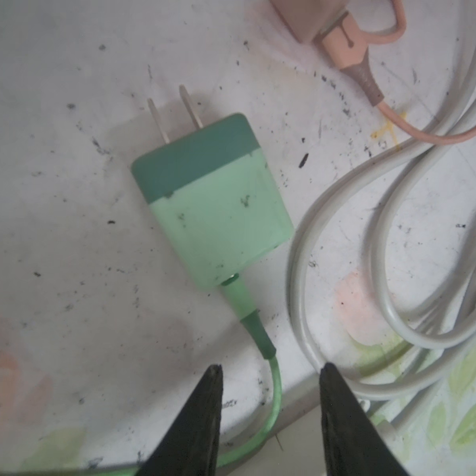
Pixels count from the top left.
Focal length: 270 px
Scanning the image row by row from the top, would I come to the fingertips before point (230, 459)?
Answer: yes
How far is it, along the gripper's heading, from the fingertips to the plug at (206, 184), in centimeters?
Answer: roughly 2.4 centimeters
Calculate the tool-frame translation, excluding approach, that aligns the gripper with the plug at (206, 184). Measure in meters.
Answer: 0.022 meters to the left, 0.061 meters up
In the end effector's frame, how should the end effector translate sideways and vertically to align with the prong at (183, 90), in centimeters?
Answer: 3.6 centimeters to the left, 8.7 centimeters up
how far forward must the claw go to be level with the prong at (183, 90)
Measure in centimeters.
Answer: roughly 5.6 centimeters
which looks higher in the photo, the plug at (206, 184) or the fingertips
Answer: the plug at (206, 184)
